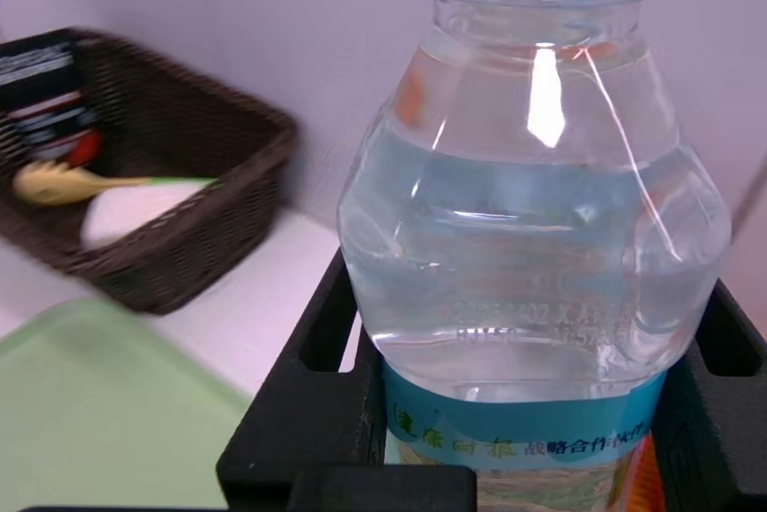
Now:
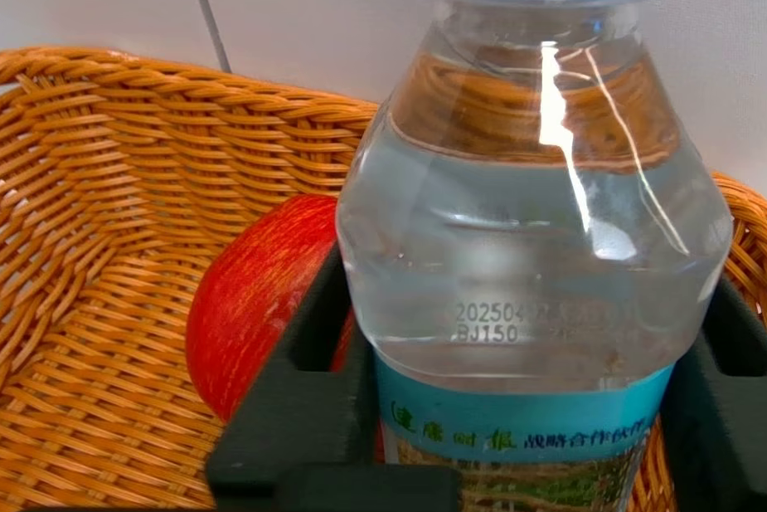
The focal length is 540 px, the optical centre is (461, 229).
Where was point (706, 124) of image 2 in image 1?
out of view
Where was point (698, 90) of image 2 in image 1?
out of view
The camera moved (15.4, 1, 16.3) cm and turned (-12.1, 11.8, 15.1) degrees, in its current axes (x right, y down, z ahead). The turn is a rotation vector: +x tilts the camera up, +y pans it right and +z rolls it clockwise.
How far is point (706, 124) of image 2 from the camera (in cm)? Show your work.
In image 1: out of view, so can't triangulate
Estimated depth: about 17.8 cm
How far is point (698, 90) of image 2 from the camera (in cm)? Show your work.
In image 1: out of view, so can't triangulate
Estimated depth: about 16.9 cm
